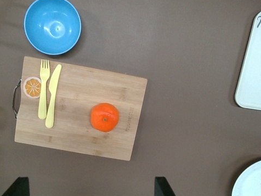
Question: Am I, at my fingertips, closer than 20 centimetres to the orange at <105, 116>?
Answer: No.

